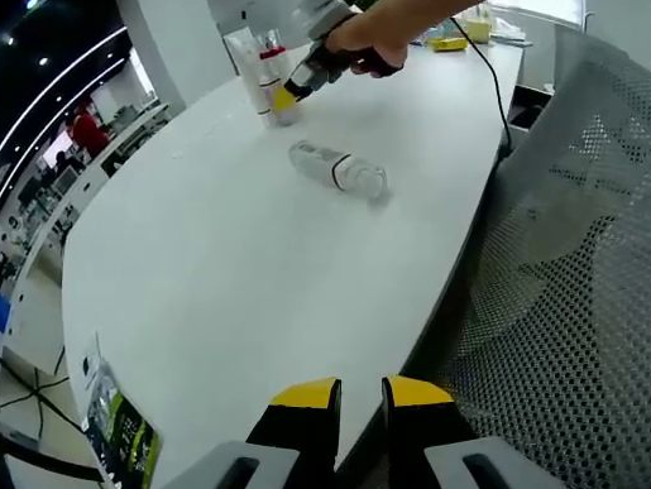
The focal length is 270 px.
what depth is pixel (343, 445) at 0.123 m
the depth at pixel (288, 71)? 0.384 m
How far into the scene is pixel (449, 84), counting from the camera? 0.381 m
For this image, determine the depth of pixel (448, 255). 0.181 m
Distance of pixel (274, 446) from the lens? 0.060 m
